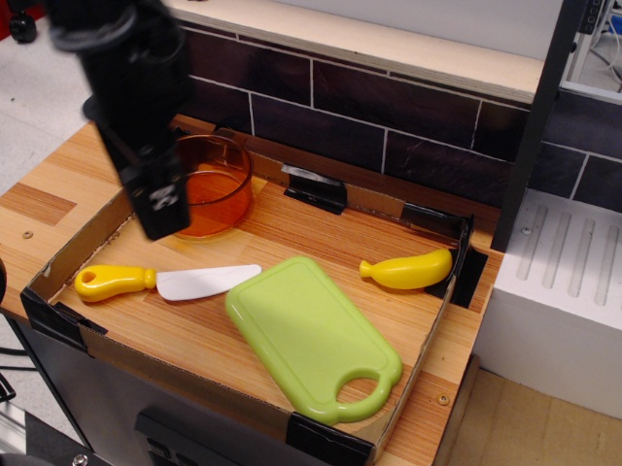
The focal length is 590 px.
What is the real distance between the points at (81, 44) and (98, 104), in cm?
3.3
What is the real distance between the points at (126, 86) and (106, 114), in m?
0.017
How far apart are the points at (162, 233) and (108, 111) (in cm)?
7.3
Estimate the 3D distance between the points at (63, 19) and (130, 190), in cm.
8.1
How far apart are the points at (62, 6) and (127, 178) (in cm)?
8.0
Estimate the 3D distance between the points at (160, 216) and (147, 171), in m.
0.040
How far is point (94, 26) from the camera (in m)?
0.258
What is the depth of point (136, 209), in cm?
29.6
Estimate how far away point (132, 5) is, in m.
0.279
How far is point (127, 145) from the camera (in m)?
0.279
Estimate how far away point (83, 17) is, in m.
0.256
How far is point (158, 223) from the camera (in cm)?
31.9
